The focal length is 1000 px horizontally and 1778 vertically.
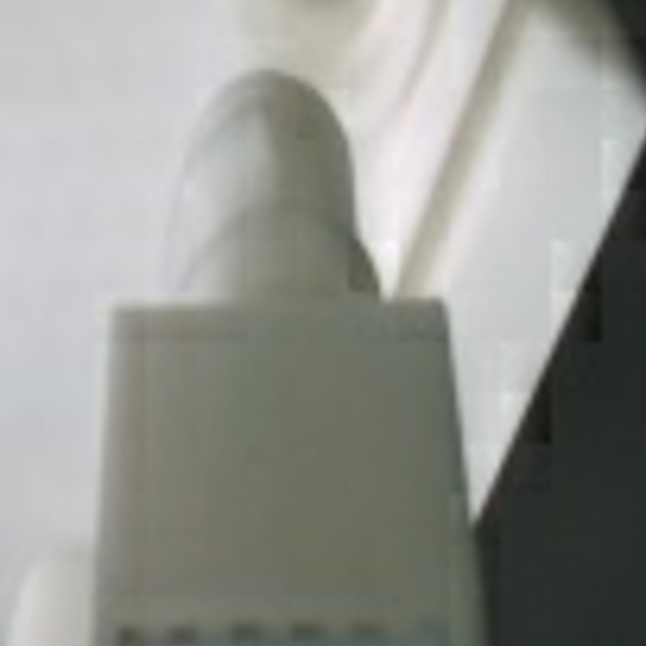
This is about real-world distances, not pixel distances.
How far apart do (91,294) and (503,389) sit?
8.1cm

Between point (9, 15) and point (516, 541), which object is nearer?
point (9, 15)

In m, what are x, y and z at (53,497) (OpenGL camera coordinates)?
(-0.058, -0.021, -0.213)

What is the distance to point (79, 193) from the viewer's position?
193 millimetres

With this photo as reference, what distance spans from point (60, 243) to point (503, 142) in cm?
8.6

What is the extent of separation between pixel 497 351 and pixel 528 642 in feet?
0.211

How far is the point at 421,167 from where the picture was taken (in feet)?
0.584

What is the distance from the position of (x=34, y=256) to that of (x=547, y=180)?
9.8 centimetres

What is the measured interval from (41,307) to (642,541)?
0.133 m

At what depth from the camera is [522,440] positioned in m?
0.219

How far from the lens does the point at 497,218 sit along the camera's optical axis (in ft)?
0.586

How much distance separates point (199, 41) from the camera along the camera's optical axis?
0.610 feet

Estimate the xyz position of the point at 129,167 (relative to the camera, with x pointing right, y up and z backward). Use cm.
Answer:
(-3.8, 1.7, -19.3)

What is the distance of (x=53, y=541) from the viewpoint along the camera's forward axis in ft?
0.708

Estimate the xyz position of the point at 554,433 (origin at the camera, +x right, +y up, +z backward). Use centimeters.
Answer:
(4.8, -1.3, -21.8)

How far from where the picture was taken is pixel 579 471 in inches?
8.73

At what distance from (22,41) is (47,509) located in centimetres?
6.1

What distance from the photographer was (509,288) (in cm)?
18.2

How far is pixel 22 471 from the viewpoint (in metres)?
0.211
